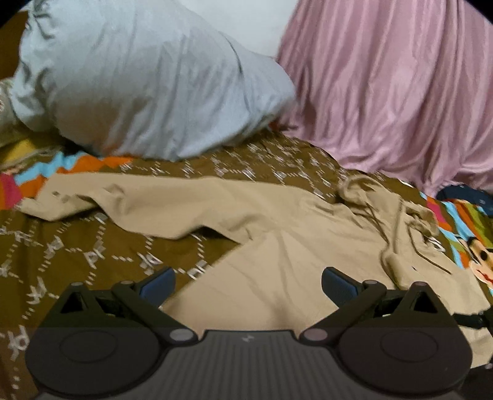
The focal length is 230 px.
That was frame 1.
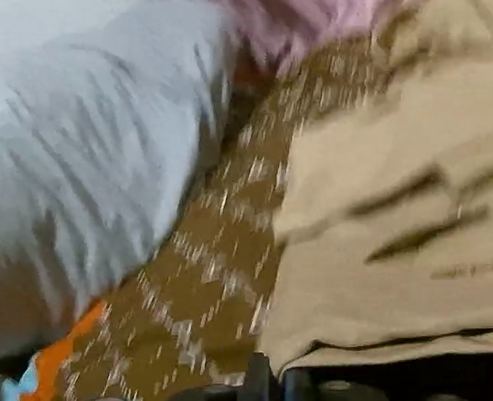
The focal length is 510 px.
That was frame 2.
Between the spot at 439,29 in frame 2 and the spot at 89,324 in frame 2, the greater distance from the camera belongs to the spot at 89,324 in frame 2.
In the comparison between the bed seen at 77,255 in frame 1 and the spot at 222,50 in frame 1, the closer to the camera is the bed seen at 77,255 in frame 1.
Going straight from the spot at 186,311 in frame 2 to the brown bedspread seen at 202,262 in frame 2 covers 0.091 m.
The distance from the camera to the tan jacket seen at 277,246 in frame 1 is 0.309 m.
